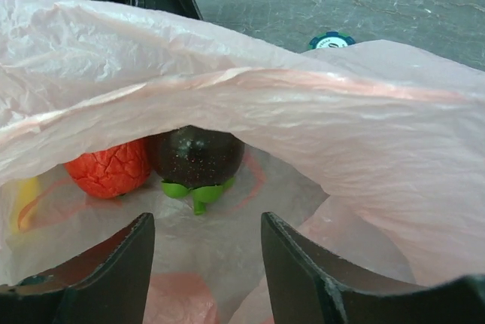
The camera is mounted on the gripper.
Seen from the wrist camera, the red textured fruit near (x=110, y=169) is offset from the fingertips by 6.2 centimeters to the left.
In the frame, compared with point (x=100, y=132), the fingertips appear lower.
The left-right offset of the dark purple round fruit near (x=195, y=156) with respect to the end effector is 0.8 centimeters to the left.
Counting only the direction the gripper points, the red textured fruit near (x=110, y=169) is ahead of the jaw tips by 5.3 centimeters.
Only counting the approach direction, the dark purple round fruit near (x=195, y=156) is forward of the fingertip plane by 4.6 centimeters.
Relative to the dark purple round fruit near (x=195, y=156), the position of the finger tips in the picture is lower.
